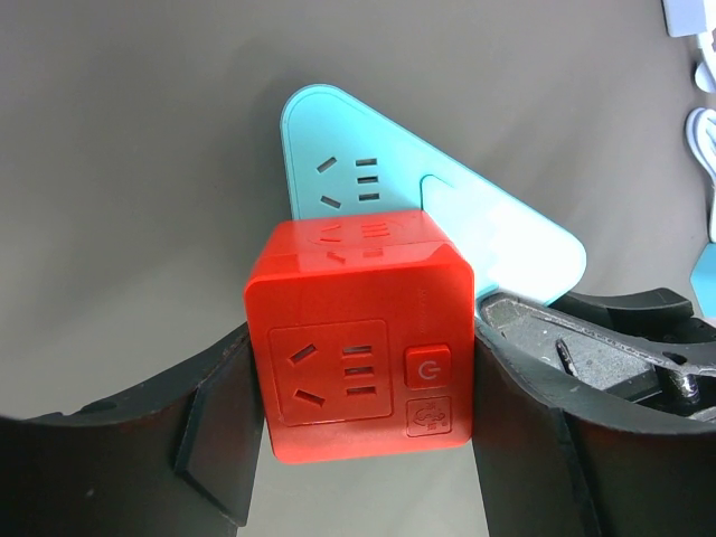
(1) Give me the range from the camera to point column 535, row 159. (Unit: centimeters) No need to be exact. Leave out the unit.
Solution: 27
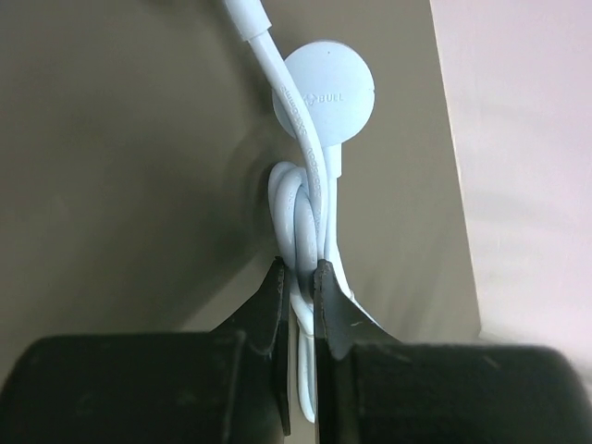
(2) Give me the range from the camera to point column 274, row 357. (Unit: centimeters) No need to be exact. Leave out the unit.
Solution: 7
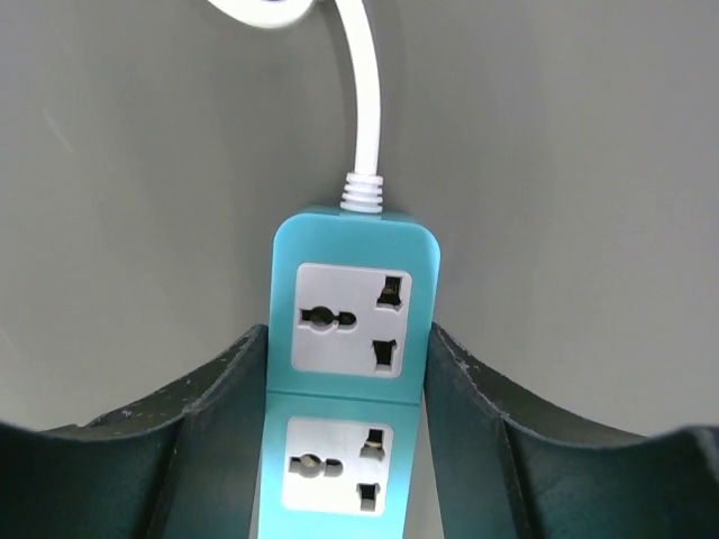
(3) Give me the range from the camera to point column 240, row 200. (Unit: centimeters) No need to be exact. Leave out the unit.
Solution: 16
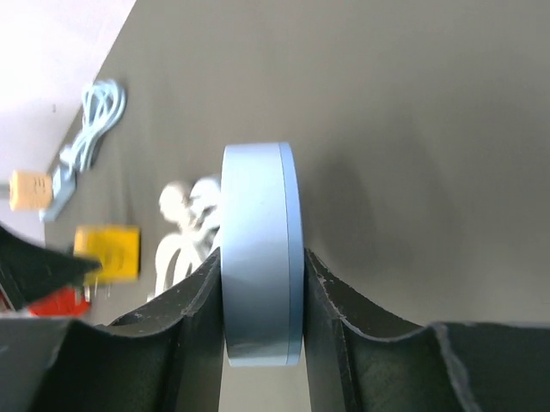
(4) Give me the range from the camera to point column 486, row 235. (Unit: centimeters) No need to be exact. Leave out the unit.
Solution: 15
